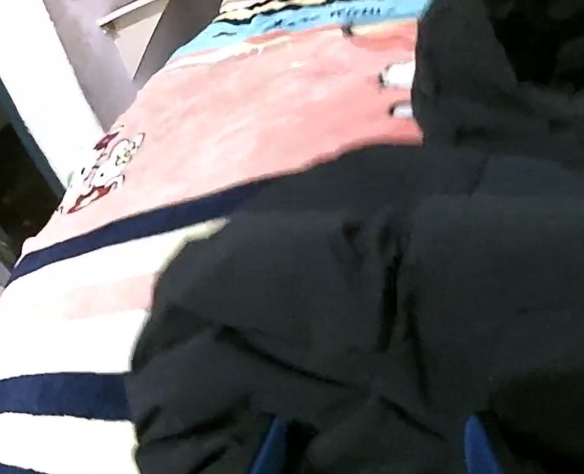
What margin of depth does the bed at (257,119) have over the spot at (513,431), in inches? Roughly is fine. about 14 inches
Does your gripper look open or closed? It looks open, with two dark tips spaced apart at the bottom edge of the view.
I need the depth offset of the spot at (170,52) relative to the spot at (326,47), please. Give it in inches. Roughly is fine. about 20 inches
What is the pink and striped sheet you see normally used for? Covering a bed
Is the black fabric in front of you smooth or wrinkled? Wrinkled and bunched up
